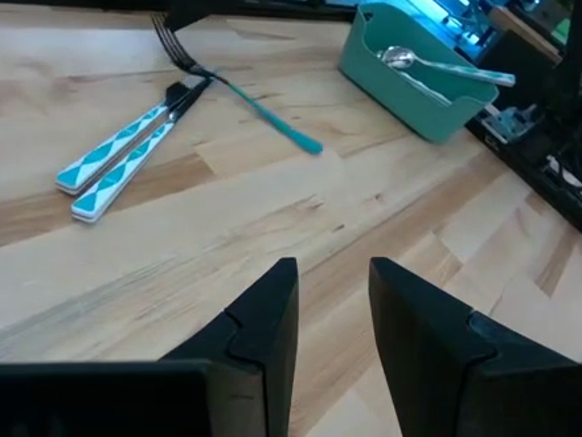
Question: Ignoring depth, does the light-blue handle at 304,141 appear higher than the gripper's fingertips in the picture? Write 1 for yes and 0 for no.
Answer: 1

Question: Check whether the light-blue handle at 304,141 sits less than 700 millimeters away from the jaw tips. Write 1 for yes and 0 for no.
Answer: 1

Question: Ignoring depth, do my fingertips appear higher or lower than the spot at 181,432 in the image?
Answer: higher

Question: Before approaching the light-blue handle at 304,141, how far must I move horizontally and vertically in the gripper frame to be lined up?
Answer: left 2 millimeters, down 32 millimeters

